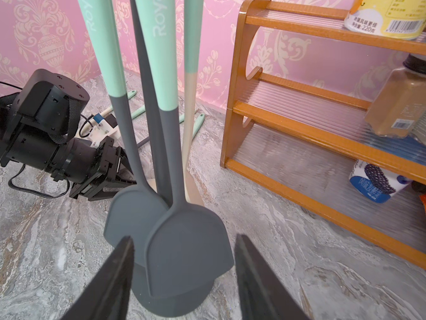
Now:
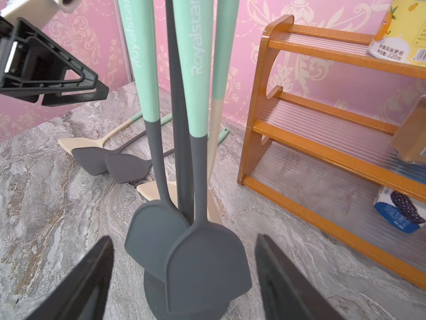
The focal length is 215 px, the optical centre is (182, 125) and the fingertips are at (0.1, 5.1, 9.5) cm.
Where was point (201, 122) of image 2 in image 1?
[170, 93]
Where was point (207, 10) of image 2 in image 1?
out of view
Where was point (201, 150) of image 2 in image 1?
[173, 125]
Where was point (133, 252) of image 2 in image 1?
[112, 240]
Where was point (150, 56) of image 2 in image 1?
[106, 17]
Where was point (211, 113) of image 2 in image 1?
[185, 89]
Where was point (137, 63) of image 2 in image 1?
[92, 26]
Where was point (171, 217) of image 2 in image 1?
[150, 201]
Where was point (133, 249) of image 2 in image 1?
[111, 237]
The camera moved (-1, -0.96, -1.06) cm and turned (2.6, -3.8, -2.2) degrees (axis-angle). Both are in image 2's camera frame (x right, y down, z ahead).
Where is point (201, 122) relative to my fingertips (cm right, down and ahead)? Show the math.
In image 1: (170, 93)
Lens distortion: small, but non-square pixels can throw off triangulation
Depth by eye ~ 13.1 cm
Right of the camera = (x - centre x) * depth / focal length = (201 - 182) * 13.1 / 215 = 1.2 cm
Down from the camera = (y - centre y) * depth / focal length = (122 - 125) * 13.1 / 215 = -0.2 cm
From the fingertips = (right, down, depth) - fingertips = (1.2, -0.2, 13.1) - (0.1, 5.1, 9.5) = (1.1, -5.3, 3.6) cm
Between the fingers? no
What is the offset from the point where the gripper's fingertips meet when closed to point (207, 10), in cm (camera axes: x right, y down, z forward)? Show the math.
In image 1: out of view, so can't triangulate
Depth by eye ~ 9.6 cm
Right of the camera ~ 1.1 cm
Down from the camera ~ -4.8 cm
From the fingertips = (right, down, depth) - fingertips = (1.1, -4.8, 9.6) - (0.1, 5.1, 9.5) = (1.0, -9.9, 0.1) cm
Between the fingers? no
